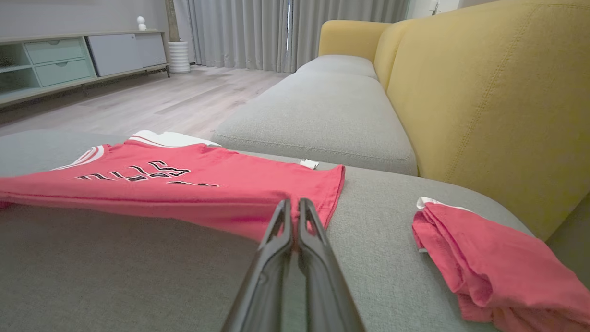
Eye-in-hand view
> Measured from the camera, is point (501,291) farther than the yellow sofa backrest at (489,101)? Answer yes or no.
no
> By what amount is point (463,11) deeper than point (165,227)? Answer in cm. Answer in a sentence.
From the camera, point (463,11) is more distant than point (165,227) by 40.4 centimeters.
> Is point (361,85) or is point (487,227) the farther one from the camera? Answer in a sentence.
Of point (361,85) and point (487,227), the camera is farther from point (361,85).
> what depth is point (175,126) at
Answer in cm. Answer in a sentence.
The depth of point (175,126) is 155.2 centimeters.
